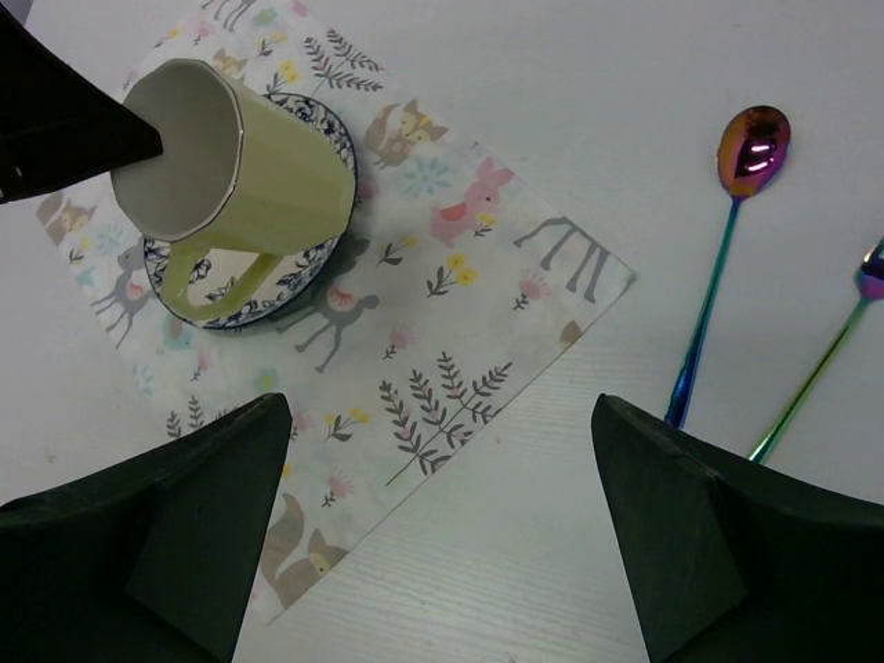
<question>To drag a selection box from the center of the iridescent spoon at (753,149) to the center of the fork at (829,352) in top-origin pixel coordinates, would the y displacement be negative or positive?
a. negative
b. positive</question>
<answer>b.</answer>
<question>Would an arrow drawn from the gripper pointing away from the fork at (829,352) aim to the left or right?
a. left
b. right</question>
<answer>a.</answer>
<question>Gripper's leading side when heading for the fork at (829,352), camera view: right or left?
a. right
b. left</question>
<answer>a.</answer>
